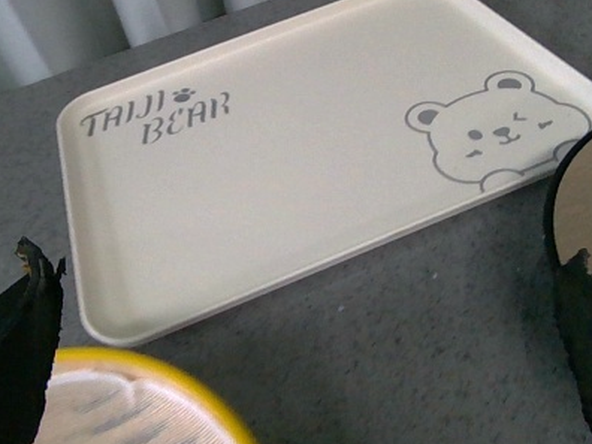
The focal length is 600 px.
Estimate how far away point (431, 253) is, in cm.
36.6
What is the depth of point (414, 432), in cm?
29.3
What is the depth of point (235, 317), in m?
0.36
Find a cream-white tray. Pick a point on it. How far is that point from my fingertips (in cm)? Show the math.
Where the fingertips would meet: at (299, 285), depth ≈ 10.2 cm
Cream-white tray: at (266, 157), depth ≈ 45.8 cm
Ahead = object depth - fingertip depth = 45.8 - 10.2 = 35.6 cm
Right of the fingertips ≈ 0.6 cm
Down from the fingertips ≈ -2.3 cm
Distance = √(ahead² + right² + down²) = √(35.6² + 0.6² + (-2.3)²) = 35.7 cm
